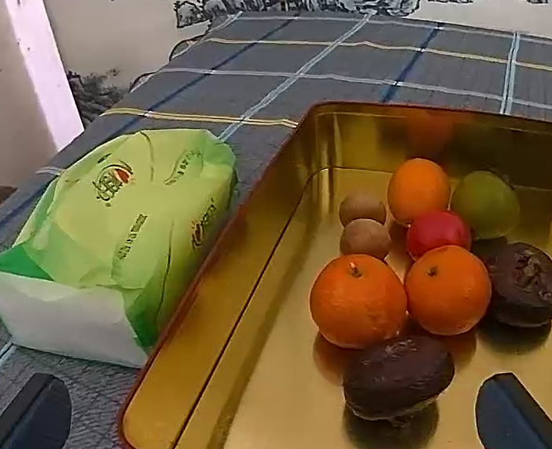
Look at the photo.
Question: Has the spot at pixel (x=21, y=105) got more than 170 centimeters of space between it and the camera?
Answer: Nope.

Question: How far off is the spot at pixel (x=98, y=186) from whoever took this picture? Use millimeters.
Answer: Roughly 224 millimeters.

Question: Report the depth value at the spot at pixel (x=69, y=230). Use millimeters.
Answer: Roughly 195 millimeters.

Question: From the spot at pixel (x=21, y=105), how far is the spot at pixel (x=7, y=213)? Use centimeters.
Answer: Roughly 73.2 centimeters.

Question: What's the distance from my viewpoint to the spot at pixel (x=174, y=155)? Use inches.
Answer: Roughly 10.5 inches.

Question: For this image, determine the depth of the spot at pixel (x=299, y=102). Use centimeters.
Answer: Roughly 42.1 centimeters.

